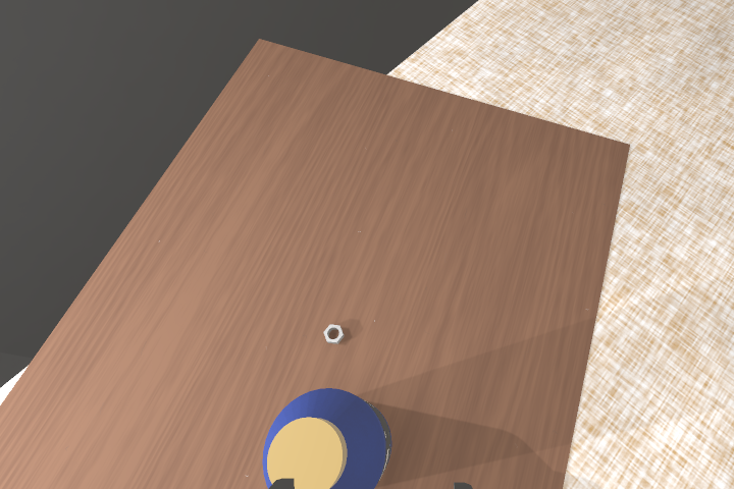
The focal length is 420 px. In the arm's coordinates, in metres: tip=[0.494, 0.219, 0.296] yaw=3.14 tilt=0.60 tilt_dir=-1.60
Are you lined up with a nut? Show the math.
Nut: pixel (328, 331)
Spot straight below the gripper: (396, 447)
Error right in the picture ≈ -0.053 m
Error up in the picture ≈ 0.078 m
Picture right, in the arm's axes = (cos(yaw), sin(yaw)) = (cos(3.14), sin(3.14)) = (-1.000, 0.002)
Picture up, in the arm's axes = (-sin(yaw), cos(yaw)) = (-0.002, -1.000)
Move = error right * picture right + error up * picture up = -0.053 * (-1.000, 0.002) + 0.078 * (-0.002, -1.000) = (0.053, -0.078) m
Goal = tip + move = (0.494, 0.219) + (0.053, -0.078) = (0.547, 0.141) m
Length of the move = sqrt(0.053^2 + (-0.078)^2) = 0.094 m
Lined up (within 0.02 m)? 0.094 >= 0.02, so no
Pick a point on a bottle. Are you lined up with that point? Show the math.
Bottle: pixel (324, 445)
Spot straight below the gripper: (396, 447)
Error right in the picture ≈ -0.025 m
Error up in the picture ≈ 0.006 m
Picture right, in the arm's axes = (cos(yaw), sin(yaw)) = (cos(3.14), sin(3.14)) = (-1.000, 0.002)
Picture up, in the arm's axes = (-sin(yaw), cos(yaw)) = (-0.002, -1.000)
Move = error right * picture right + error up * picture up = -0.025 * (-1.000, 0.002) + 0.006 * (-0.002, -1.000) = (0.025, -0.006) m
Goal = tip + move = (0.494, 0.219) + (0.025, -0.006) = (0.519, 0.213) m
Length of the move = sqrt(0.025^2 + (-0.006)^2) = 0.026 m
Lined up (within 0.02 m)? 0.026 >= 0.02, so no
